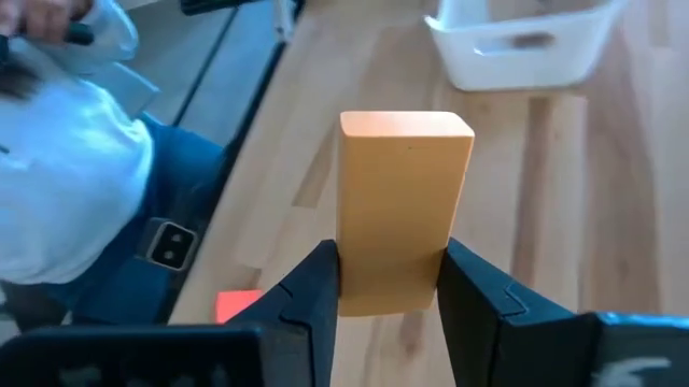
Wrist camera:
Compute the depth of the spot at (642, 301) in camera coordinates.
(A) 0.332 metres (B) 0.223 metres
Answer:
B
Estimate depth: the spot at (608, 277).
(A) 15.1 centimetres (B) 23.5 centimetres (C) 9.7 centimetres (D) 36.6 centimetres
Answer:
B
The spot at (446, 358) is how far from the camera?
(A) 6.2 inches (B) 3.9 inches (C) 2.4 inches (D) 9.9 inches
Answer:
D
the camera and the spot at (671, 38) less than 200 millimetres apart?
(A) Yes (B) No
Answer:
B
